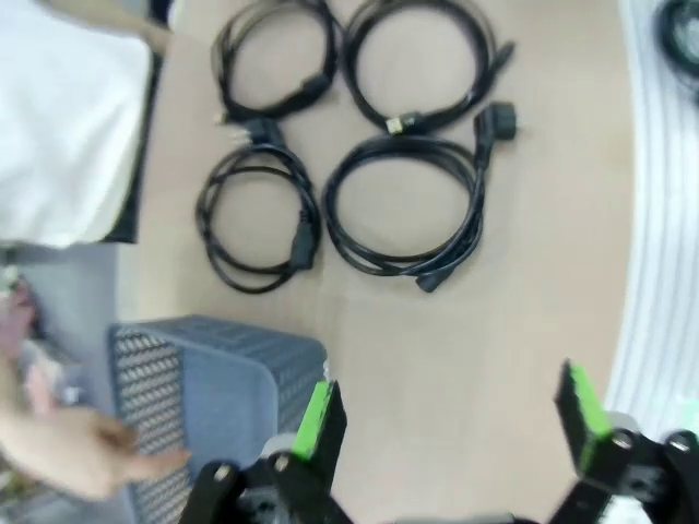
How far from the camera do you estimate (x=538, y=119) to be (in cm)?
33.8

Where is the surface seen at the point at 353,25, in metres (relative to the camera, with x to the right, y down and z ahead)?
(0.003, -0.273, 0.388)

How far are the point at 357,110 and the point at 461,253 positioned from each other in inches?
7.31

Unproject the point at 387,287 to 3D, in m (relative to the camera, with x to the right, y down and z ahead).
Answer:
(0.036, 0.019, 0.394)

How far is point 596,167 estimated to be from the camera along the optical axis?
1.055ft

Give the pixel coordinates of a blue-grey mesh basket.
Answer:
(208, 370)

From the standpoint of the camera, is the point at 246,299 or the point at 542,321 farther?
the point at 246,299

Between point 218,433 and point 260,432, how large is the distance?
68 millimetres

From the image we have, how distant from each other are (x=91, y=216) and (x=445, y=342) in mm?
488

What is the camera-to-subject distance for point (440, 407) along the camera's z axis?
0.380 meters

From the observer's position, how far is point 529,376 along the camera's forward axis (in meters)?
0.351

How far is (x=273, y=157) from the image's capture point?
0.427 metres

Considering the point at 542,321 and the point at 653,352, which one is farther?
the point at 653,352

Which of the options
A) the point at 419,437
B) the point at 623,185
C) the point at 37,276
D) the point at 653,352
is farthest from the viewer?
the point at 37,276

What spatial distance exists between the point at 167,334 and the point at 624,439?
1.148ft

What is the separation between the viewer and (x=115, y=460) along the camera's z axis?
9.53 inches

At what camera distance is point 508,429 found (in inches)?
14.10

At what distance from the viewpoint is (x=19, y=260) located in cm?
223.8
